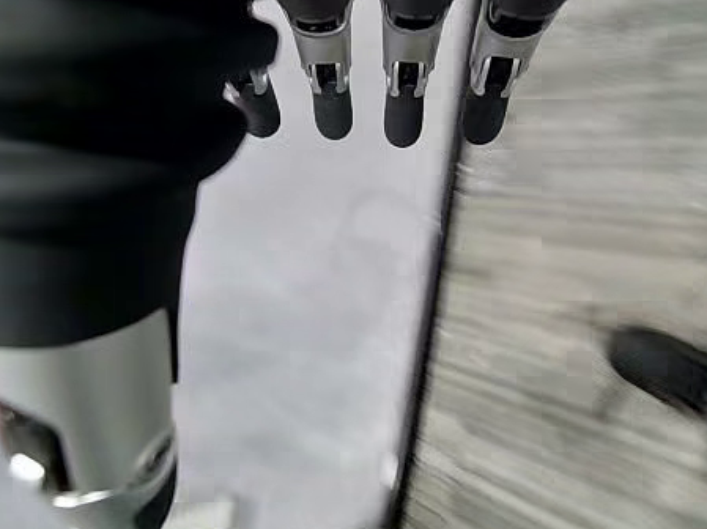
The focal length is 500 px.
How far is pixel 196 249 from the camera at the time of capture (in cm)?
43.0

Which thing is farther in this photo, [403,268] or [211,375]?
[403,268]

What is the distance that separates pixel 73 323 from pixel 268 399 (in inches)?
18.98

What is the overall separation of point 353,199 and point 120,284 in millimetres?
514

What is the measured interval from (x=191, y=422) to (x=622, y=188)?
566 millimetres

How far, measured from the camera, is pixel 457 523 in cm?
70.9

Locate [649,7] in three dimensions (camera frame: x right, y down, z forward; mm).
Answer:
(380, -331, 618)

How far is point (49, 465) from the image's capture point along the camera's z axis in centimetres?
7.2

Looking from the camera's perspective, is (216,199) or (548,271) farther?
(548,271)

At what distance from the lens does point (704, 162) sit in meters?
0.565

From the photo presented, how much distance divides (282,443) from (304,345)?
0.109 m

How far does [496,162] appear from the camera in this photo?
2.399ft

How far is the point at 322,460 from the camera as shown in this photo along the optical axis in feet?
2.004

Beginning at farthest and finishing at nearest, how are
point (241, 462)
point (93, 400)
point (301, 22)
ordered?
point (241, 462) > point (301, 22) > point (93, 400)

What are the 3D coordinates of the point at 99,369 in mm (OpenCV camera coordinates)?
(-35, 14, 70)

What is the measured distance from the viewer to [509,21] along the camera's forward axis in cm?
11.2

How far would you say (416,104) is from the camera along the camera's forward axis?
0.174m

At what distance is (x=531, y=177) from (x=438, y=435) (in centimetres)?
40.3

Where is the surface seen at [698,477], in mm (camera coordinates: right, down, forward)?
(369, 228, 529)

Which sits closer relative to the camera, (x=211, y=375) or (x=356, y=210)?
(x=211, y=375)

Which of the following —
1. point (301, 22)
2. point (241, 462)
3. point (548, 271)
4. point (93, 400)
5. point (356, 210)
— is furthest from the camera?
point (548, 271)

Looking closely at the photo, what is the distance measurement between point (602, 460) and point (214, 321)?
1.594ft

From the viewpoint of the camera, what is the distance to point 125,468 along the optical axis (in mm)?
77
